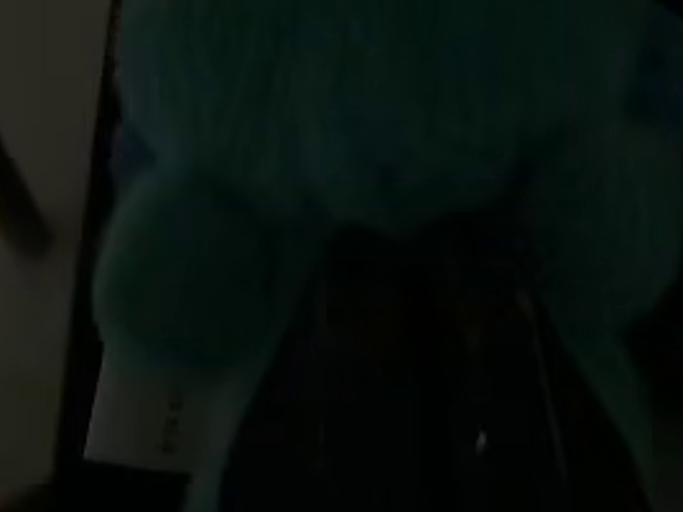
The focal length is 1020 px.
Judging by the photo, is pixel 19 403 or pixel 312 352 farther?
pixel 19 403

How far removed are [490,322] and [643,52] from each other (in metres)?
0.05

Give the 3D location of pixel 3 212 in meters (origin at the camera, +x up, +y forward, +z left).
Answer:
(0.028, 0.632, 0.211)

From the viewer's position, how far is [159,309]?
115 millimetres

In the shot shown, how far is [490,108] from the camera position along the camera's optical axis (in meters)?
0.10

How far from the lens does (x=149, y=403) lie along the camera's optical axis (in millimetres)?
137

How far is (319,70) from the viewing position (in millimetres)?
104

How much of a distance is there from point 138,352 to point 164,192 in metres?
0.02

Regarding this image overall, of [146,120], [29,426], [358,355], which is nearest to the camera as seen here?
[358,355]

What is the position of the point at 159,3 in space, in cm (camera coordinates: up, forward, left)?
(2.9, 11.5, 2.1)

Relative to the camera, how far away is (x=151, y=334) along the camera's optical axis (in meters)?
0.12

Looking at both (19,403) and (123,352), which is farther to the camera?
(19,403)

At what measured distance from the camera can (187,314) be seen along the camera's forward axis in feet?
0.38

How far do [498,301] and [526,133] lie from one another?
0.02m

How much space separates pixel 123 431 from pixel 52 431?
62.8 cm

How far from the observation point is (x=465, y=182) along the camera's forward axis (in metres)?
0.11

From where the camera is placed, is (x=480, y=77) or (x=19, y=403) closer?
(x=480, y=77)

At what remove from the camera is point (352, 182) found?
0.11 m

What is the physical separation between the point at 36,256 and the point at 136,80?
0.65m

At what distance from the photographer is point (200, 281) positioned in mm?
114

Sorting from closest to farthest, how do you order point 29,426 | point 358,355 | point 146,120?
point 358,355 < point 146,120 < point 29,426

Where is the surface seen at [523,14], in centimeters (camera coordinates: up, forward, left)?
(2.6, 10.6, -1.9)

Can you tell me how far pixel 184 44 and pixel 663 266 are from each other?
2.31 inches
